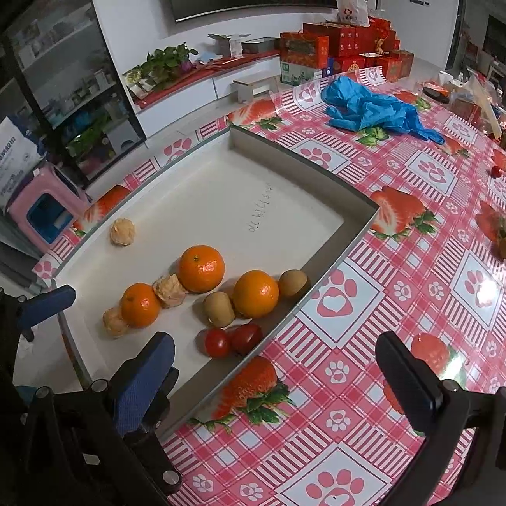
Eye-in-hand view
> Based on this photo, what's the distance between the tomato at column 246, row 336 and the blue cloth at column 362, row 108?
0.366 meters
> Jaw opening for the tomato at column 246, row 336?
0.025 meters
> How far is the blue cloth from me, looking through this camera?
0.299 meters
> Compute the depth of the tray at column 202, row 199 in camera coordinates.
0.248 meters
